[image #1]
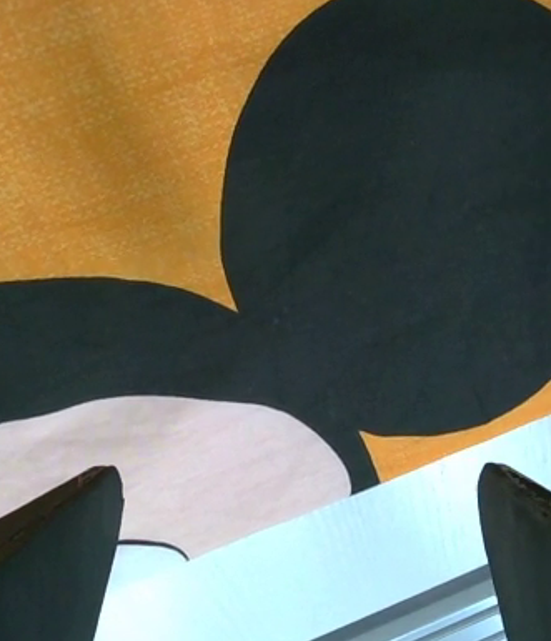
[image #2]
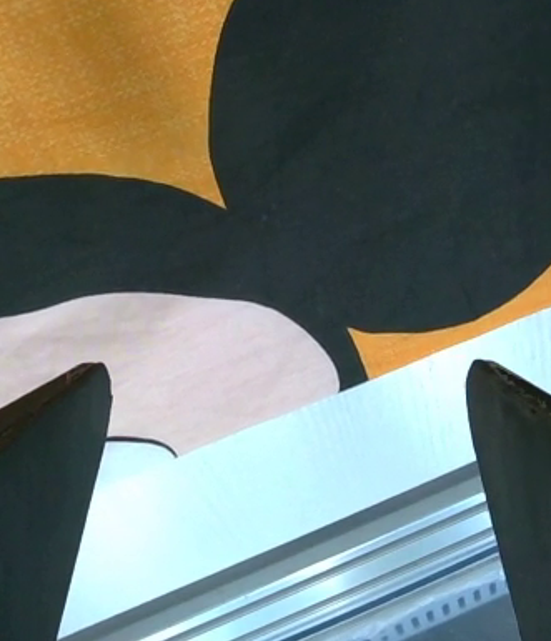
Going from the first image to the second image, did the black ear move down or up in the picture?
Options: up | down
up
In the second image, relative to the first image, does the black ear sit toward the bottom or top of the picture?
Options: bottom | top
top
